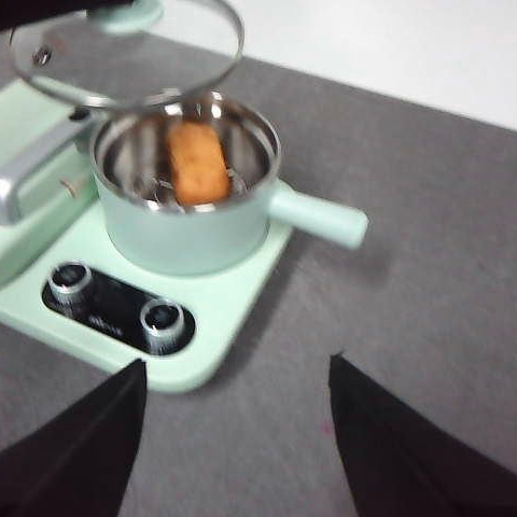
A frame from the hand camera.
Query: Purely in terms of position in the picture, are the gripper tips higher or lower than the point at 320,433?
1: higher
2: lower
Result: 1
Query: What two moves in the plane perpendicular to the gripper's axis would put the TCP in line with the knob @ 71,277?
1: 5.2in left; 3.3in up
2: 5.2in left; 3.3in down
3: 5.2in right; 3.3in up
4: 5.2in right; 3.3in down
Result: 2
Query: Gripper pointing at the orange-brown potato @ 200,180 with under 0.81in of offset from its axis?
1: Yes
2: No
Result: 2
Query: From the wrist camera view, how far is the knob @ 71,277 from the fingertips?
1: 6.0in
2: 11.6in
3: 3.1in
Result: 2
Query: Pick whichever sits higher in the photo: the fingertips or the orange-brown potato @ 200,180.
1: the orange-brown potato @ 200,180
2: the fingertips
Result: 1
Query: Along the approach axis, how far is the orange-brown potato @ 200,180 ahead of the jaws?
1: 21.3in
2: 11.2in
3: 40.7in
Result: 2
